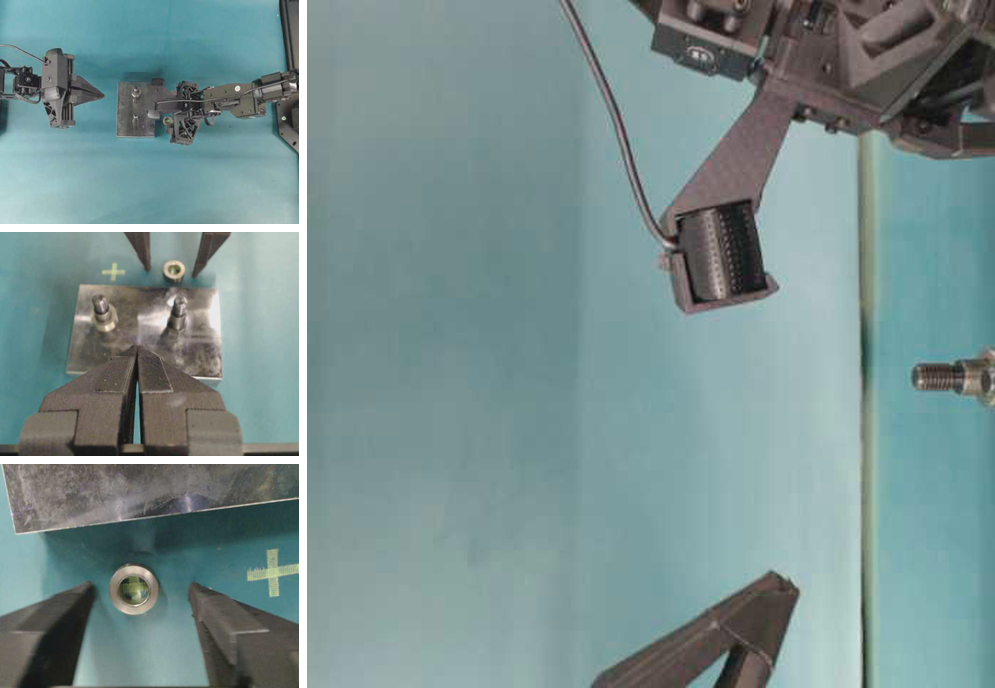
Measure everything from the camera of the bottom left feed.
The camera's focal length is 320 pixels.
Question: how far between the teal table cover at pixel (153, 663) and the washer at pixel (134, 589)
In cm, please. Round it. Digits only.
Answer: 4

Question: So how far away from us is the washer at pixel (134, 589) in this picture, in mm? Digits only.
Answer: 167

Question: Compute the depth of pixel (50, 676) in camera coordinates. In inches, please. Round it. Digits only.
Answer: 4

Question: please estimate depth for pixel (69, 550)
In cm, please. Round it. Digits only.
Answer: 16

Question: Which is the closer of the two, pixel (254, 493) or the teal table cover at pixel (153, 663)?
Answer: pixel (254, 493)

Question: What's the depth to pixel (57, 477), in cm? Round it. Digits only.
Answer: 13

